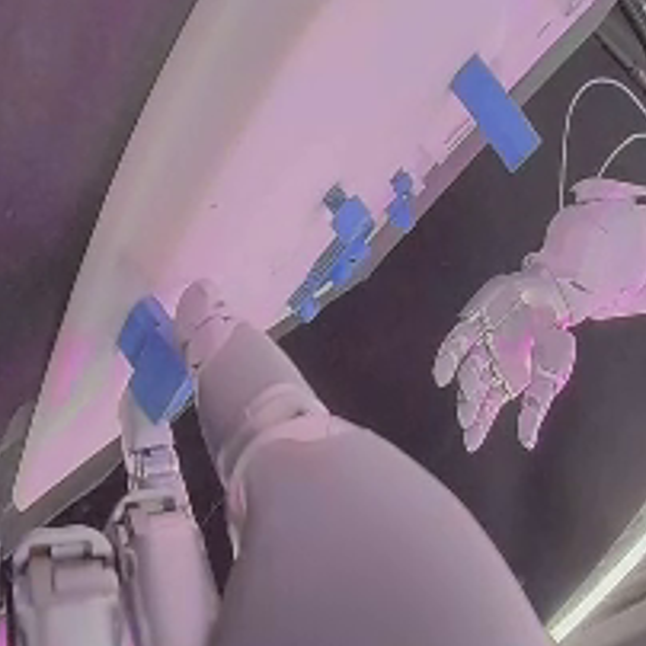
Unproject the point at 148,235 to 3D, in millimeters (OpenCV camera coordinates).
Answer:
(-38, -17, 94)

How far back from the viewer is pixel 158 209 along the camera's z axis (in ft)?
0.296

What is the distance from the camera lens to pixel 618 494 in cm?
121.6

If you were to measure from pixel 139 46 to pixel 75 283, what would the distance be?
51mm

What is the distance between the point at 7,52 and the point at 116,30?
0.019m

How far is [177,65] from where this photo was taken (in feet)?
0.251

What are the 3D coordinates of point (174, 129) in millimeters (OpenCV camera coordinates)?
(-28, -32, 81)

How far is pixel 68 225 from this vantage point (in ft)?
0.274

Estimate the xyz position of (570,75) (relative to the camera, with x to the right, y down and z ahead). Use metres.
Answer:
(0.493, -0.422, 0.787)

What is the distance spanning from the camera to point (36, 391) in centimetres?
11.2

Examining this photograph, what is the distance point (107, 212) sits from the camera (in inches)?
3.51

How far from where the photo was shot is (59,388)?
0.373 ft

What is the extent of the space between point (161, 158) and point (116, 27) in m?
0.025

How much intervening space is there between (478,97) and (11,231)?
15.9 cm

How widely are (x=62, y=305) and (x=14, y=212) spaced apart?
36 mm

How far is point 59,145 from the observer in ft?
0.222

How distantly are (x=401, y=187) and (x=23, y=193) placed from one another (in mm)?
238

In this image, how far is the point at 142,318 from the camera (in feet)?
0.378
